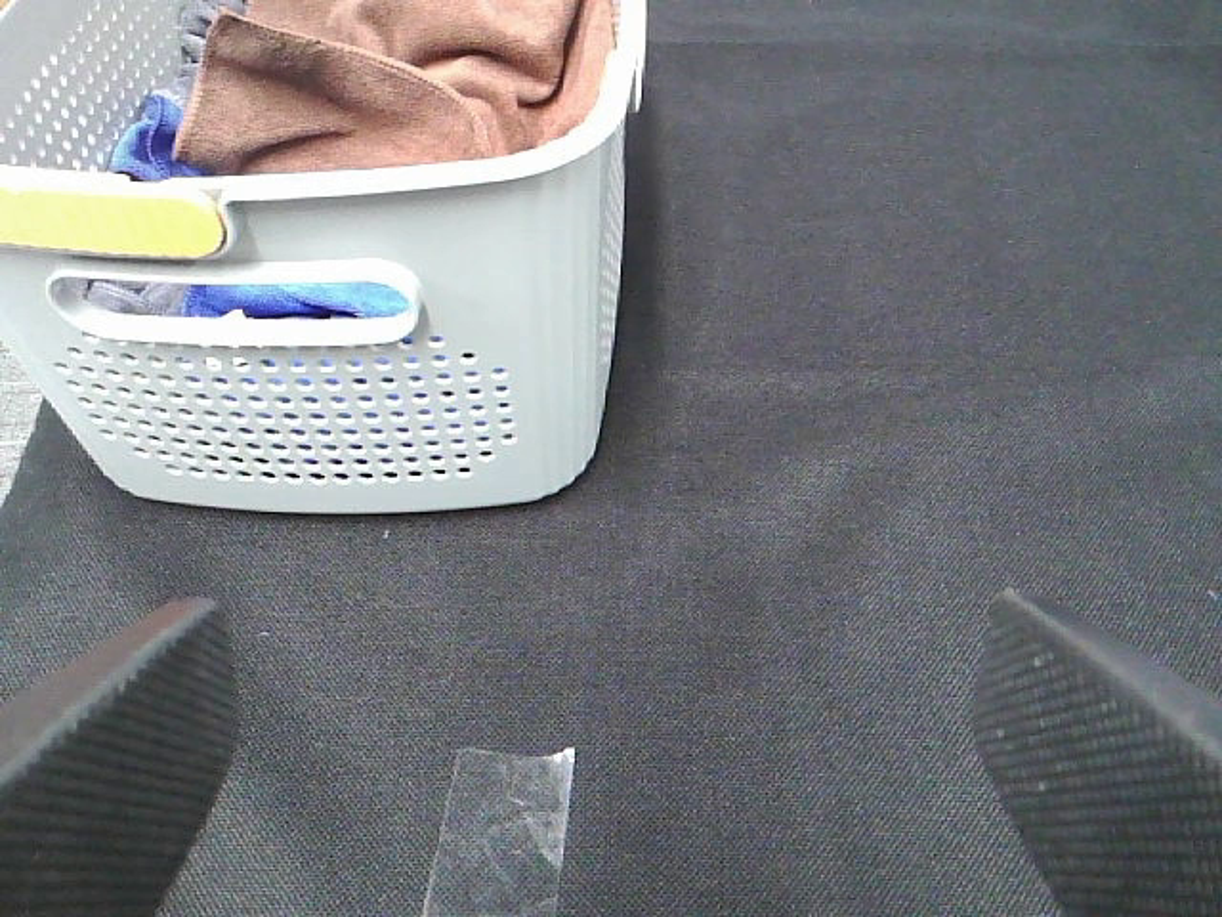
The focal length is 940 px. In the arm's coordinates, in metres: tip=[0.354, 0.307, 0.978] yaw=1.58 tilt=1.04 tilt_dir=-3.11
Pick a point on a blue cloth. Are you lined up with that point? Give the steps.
Blue cloth: at (287, 302)
Where the gripper would land if it went straight down: below the picture
Error right in the picture ≈ -0.137 m
Error up in the picture ≈ 0.239 m
Picture right, in the arm's axes = (cos(yaw), sin(yaw)) = (cos(1.58), sin(1.58)) = (-0.009, 1.000)
Picture up, in the arm's axes = (-sin(yaw), cos(yaw)) = (-1.000, -0.009)
Move = error right · picture right + error up · picture up = -0.137 · (-0.009, 1.000) + 0.239 · (-1.000, -0.009) = (-0.238, -0.139) m
New position = tip + move = (0.354, 0.307) + (-0.238, -0.139) = (0.116, 0.168) m
Distance to move = √((-0.238)² + (-0.139)²) = 0.276 m
Lined up (within 0.02 m)? 0.276 ≥ 0.02, so no
